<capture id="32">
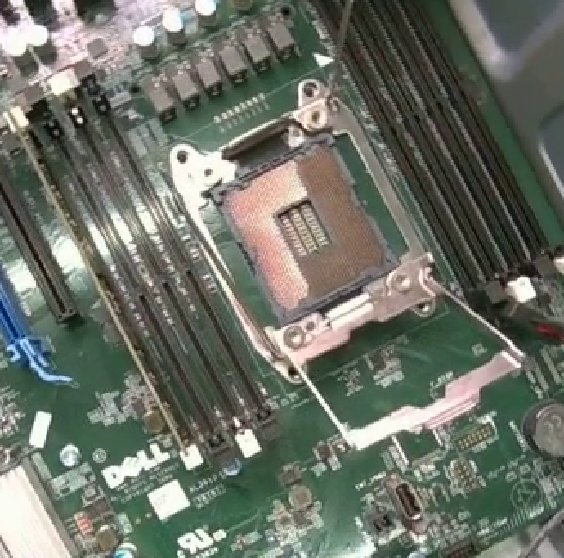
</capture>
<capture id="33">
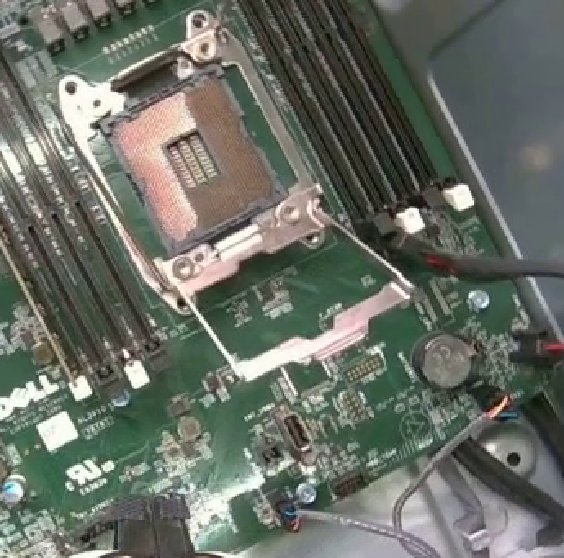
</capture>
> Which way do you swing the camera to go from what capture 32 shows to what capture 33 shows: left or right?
right
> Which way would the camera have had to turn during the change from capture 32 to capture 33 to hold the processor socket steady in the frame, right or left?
left
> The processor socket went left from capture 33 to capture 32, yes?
no
